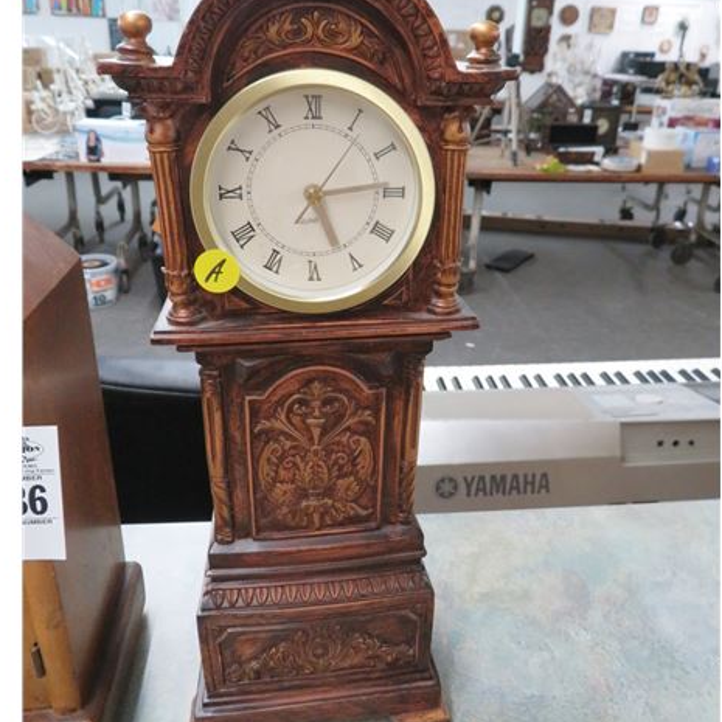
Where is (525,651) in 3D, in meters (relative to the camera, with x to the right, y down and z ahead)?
(0.23, 0.41, 0.96)

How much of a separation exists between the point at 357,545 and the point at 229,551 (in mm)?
161

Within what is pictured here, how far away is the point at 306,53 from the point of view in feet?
2.07

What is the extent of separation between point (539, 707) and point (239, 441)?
20.5 inches

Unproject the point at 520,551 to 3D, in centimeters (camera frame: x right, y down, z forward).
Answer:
(27, 32, 112)

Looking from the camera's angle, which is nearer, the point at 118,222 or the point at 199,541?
the point at 199,541

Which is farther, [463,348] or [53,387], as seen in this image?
[463,348]

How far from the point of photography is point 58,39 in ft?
16.2

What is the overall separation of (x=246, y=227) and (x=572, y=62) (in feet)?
16.3

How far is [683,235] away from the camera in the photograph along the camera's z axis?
4.61m

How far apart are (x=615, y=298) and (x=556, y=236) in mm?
1293

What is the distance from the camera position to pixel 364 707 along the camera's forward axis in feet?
2.90

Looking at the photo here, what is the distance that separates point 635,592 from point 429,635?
373 millimetres

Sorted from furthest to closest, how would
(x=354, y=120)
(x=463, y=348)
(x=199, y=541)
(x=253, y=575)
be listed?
(x=463, y=348) → (x=199, y=541) → (x=253, y=575) → (x=354, y=120)

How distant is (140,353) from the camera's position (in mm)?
3071

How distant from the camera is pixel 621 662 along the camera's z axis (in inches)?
37.0

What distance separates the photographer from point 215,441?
79 cm

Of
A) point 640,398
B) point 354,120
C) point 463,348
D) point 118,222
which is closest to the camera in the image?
point 354,120

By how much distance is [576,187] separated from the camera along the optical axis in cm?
662

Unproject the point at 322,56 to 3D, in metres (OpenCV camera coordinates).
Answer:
(-0.04, -0.30, 0.63)

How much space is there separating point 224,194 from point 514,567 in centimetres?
76

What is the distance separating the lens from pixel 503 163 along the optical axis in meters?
3.75

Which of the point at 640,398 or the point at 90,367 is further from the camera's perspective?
the point at 640,398
